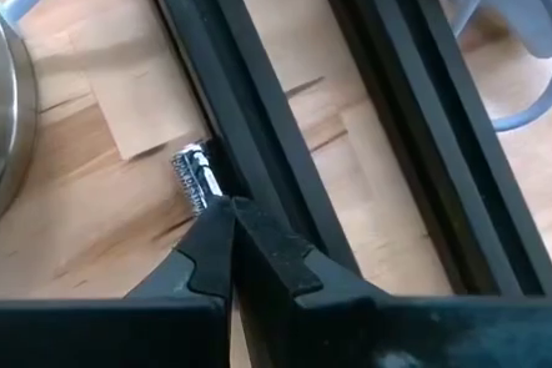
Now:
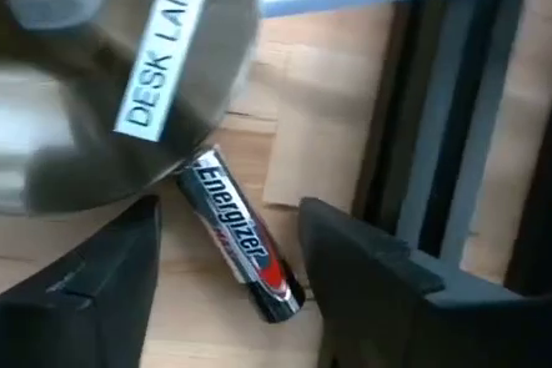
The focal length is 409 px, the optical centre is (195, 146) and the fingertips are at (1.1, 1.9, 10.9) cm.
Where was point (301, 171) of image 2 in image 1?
[141, 116]
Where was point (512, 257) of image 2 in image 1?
[364, 84]
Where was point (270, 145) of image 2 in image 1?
[100, 112]
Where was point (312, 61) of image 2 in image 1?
[91, 30]
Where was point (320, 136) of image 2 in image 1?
[139, 80]
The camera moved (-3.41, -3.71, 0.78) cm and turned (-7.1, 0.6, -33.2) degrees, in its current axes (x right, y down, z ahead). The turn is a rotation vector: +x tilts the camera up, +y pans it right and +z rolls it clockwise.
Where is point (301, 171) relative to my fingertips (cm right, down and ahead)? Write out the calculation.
Same point in image 1: (141, 116)
Lens distortion: small
Corrected for the turn = (141, 116) rotated by (7.1, -0.6, 33.2) degrees = (176, 40)
Shift in y = 40 − 171 = -131 px
Pixels from centre = 40 − 146 = -106 px
Depth = (focal length × move down − pixels from centre × move ahead) / shift = (409 × (-3.71) − (-106) × 0.78) / (-131) = (-1517.39 − (-82.68)) / (-131) = -1434.71 / (-131) = 11.0 cm
Right of the camera = (x − centre x) × depth / focal length = (301 − 195) × 11.0 / 409 = 2.9 cm
Down from the camera = (y − centre y) × depth / focal length = (171 − 146) × 11.0 / 409 = 0.7 cm
From the fingertips = (right, down, depth) − fingertips = (2.9, 0.7, 11.0) − (1.1, 1.9, 10.9) = (1.8, -1.2, 0.1) cm
Between the fingers? maybe
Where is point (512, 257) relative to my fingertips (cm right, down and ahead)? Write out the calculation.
Same point in image 1: (364, 84)
Lens distortion: small
Corrected for the turn = (364, 84) rotated by (7.1, -0.6, 33.2) degrees = (382, 138)
Shift in x = 382 − 512 = -130 px
Pixels from centre = 382 − 195 = 187 px
Depth = (focal length × move right − pixels from centre × move ahead) / shift = (409 × (-3.41) − 187 × 0.78) / (-130) = (-1394.69 − 145.86) / (-130) = -1540.55 / (-130) = 11.9 cm
Right of the camera ≈ 9.4 cm
Down from the camera ≈ 3.3 cm
From the fingertips = (right, down, depth) − fingertips = (9.4, 3.3, 11.9) − (1.1, 1.9, 10.9) = (8.3, 1.4, 1.0) cm
Between the fingers? no
